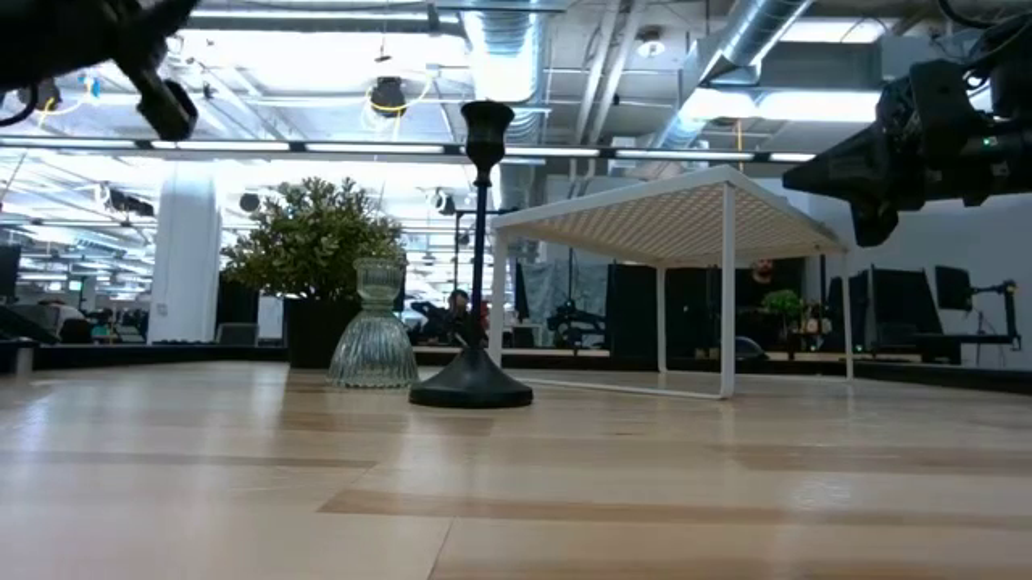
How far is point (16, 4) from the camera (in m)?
0.33
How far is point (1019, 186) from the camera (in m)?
0.40
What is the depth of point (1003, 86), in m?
0.41
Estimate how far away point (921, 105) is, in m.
0.35
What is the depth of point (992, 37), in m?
0.42
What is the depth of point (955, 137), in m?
0.35
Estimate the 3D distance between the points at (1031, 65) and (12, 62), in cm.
71.9
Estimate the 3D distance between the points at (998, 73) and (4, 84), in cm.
73.1
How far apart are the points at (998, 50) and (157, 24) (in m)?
0.63
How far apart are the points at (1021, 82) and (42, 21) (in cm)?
68.9
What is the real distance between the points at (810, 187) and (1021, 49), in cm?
17.1
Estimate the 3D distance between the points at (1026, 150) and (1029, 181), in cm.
2.5
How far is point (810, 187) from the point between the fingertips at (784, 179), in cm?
2.3
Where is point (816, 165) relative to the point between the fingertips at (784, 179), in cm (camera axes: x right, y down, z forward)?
1.9, -0.9, -1.6
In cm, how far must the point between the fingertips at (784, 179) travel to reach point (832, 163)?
3.8
